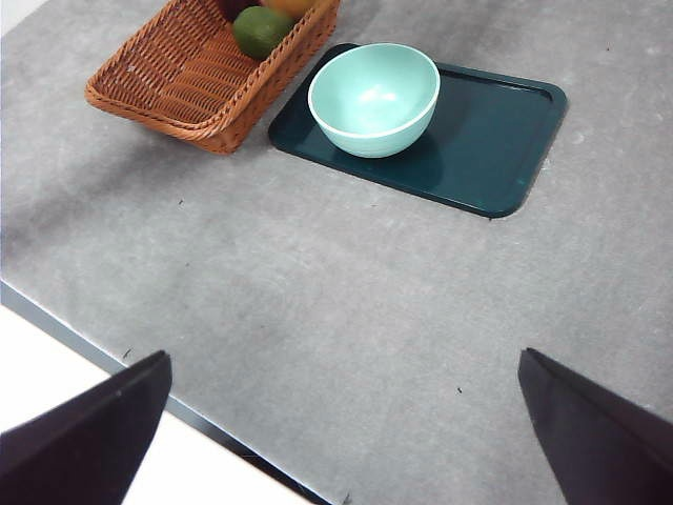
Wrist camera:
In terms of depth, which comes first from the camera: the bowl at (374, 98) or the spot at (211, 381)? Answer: The spot at (211, 381).
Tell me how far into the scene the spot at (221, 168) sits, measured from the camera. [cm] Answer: 49.3cm.
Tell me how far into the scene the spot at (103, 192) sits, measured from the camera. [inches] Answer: 19.9in.
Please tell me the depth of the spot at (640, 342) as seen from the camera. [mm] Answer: 336mm.
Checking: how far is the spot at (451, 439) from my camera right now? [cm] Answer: 32.6cm.
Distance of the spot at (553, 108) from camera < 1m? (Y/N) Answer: Y.
